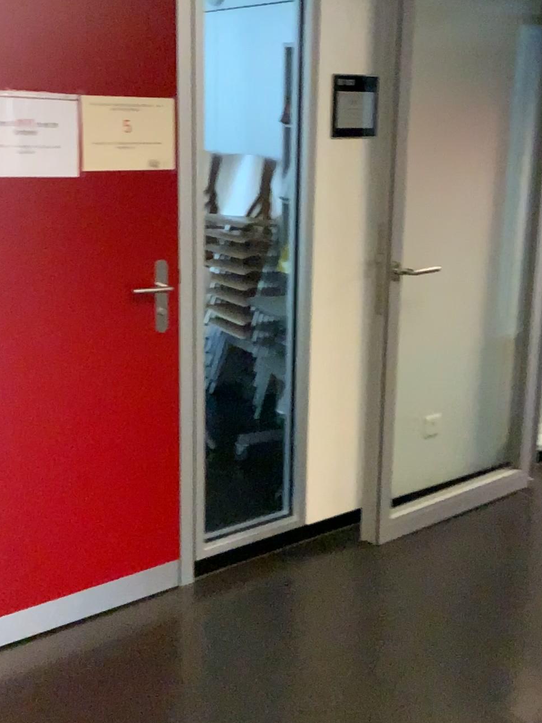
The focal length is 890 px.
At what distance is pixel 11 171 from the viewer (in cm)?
239

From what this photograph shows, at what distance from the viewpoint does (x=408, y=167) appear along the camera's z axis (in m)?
3.19

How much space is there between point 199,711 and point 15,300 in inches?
48.0

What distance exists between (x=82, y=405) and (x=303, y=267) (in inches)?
34.5

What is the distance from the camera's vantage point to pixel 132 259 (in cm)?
267

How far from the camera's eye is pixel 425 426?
3547mm

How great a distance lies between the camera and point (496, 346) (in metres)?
3.73

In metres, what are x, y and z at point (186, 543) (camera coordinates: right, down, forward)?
(-0.28, 0.61, 3.05)

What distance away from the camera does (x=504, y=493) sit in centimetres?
379

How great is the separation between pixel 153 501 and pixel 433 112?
1698 mm

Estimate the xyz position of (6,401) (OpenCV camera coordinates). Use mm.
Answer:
(-747, 111, 2561)

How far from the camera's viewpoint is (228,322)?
14.5ft

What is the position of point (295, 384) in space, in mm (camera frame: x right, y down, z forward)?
(86, 80, 3129)

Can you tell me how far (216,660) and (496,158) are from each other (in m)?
2.12

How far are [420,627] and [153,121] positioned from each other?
1764 millimetres

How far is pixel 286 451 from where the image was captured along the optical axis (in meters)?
3.28

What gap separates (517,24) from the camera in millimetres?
3338

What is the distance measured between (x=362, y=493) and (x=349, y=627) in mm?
634
